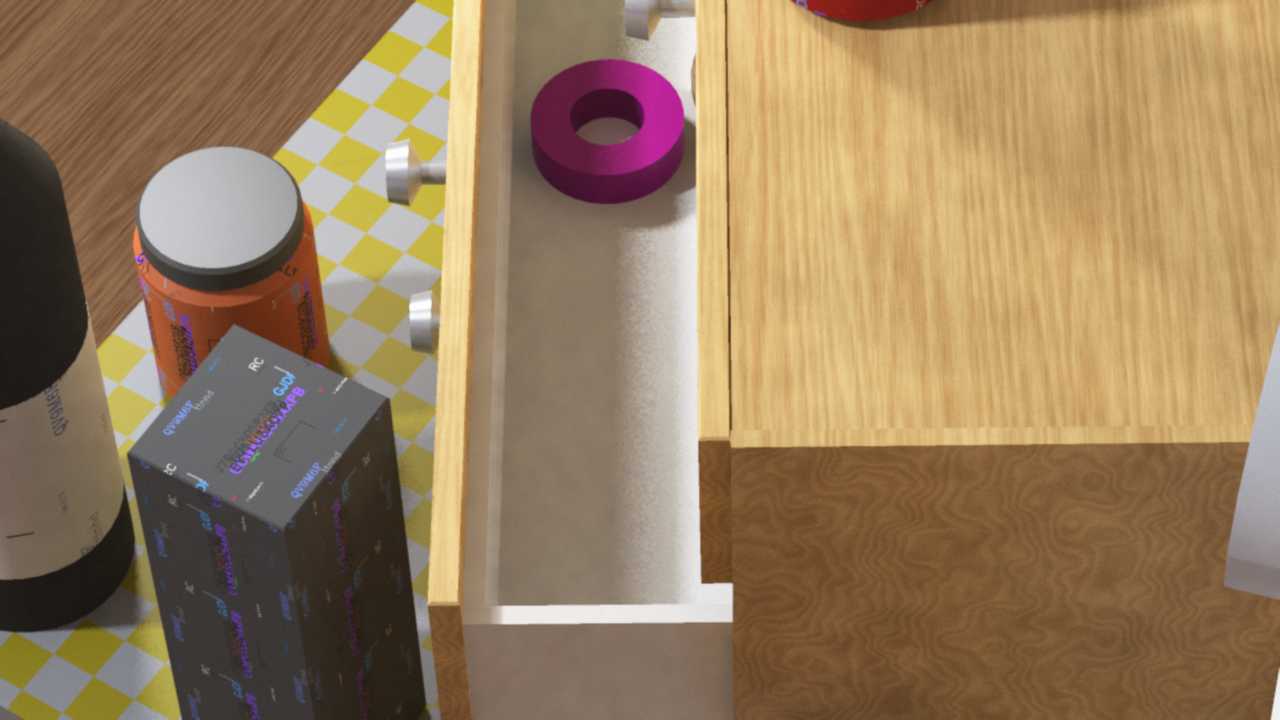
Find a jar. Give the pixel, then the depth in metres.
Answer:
[226, 259], 1.735 metres

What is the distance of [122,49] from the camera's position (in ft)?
9.505

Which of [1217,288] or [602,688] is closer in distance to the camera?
[1217,288]

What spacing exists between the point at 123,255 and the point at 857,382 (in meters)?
1.412

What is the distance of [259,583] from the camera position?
61.48 inches

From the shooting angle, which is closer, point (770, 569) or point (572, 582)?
point (770, 569)

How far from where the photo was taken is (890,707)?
155.2 centimetres

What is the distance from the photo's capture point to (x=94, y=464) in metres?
1.699

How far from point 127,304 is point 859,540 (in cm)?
136.2

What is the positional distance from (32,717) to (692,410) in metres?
0.309

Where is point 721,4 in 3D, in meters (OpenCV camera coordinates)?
(0.031, -0.135, 1.561)

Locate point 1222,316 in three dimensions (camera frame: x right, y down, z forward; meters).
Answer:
(0.205, -0.015, 1.452)

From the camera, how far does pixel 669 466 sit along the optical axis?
1663mm

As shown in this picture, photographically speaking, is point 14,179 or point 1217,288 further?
point 14,179

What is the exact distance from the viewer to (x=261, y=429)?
1548mm

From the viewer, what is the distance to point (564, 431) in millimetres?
1675

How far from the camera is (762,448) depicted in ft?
4.665

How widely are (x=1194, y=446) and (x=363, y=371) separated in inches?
20.54
